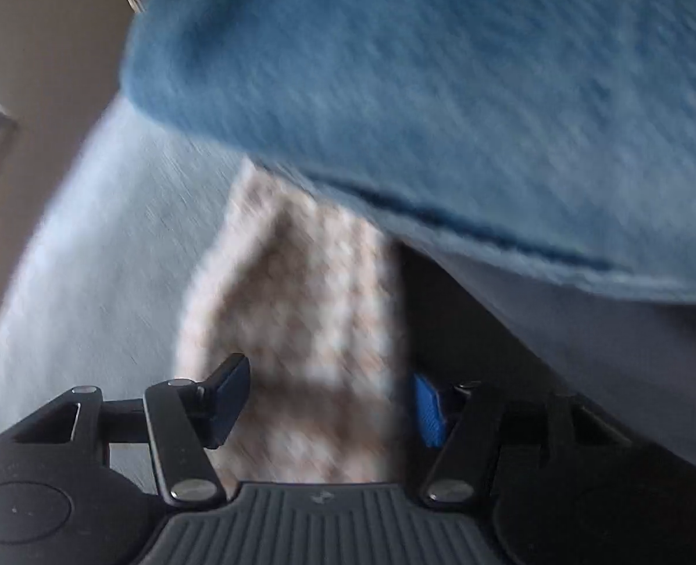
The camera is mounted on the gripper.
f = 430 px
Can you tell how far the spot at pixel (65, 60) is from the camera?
Close to 1.128 m.

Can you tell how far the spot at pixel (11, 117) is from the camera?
Close to 1.065 m.

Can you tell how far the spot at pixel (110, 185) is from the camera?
Close to 0.491 m.

